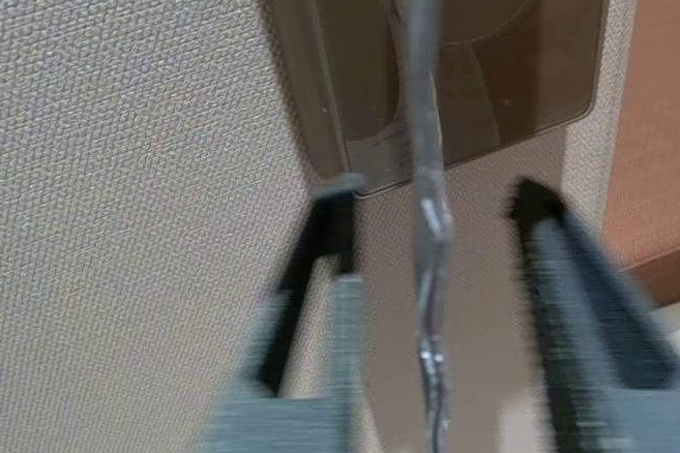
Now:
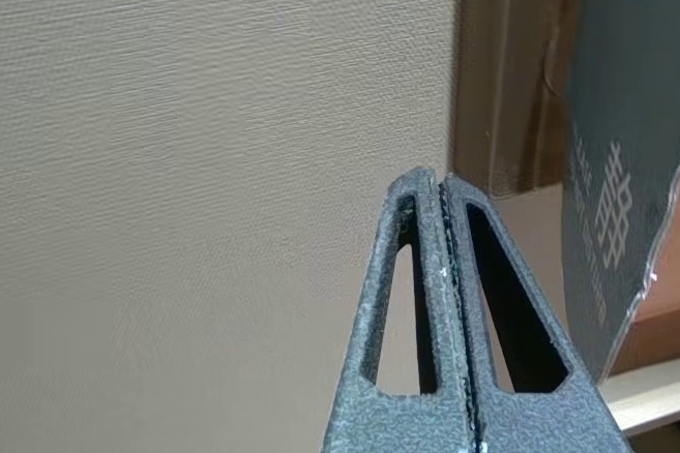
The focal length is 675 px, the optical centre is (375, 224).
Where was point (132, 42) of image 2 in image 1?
out of view
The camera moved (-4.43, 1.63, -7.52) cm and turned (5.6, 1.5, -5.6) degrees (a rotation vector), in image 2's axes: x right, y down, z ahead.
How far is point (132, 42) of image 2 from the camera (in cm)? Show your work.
In image 1: out of view, so can't triangulate
Estimated depth ≈ 18.5 cm
